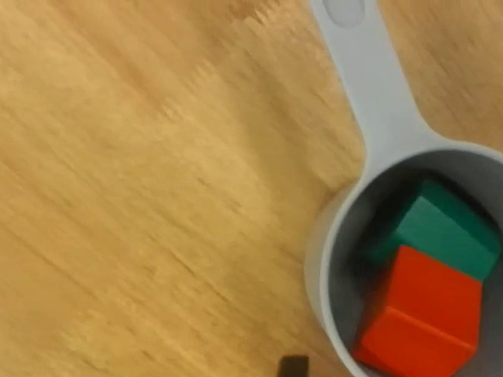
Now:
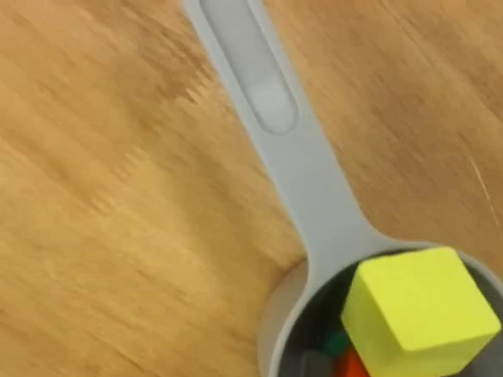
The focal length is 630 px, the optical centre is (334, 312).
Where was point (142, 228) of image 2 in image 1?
[205, 138]
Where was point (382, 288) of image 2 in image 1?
moved
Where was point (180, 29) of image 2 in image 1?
out of view
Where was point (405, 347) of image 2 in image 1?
moved
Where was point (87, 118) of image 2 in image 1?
[163, 29]
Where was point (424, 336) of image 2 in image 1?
moved
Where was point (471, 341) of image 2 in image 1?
moved
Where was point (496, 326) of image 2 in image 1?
moved
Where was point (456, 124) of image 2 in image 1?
out of view
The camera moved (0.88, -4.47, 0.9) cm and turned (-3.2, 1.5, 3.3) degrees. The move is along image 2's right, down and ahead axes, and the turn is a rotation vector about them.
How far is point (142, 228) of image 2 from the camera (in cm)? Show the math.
In image 1: (205, 138)
Lens distortion: small
Without the rotation = (205, 138) rotated by (3.2, -1.5, -3.3) degrees = (174, 107)
Disparity in y = 107 − 228 = -121 px
Pixels from centre = 107 − 312 = -205 px
Depth = (focal length × move down − pixels from centre × move ahead) ÷ disparity = (630 × (-4.47) − (-205) × 0.9) ÷ (-121) = (-2816.1 − (-184.5)) ÷ (-121) = -2631.6 ÷ (-121) = 21.7 cm
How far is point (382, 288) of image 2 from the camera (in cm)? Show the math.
In image 1: it moved, so can't triangulate
Estimated depth ≈ 17.3 cm
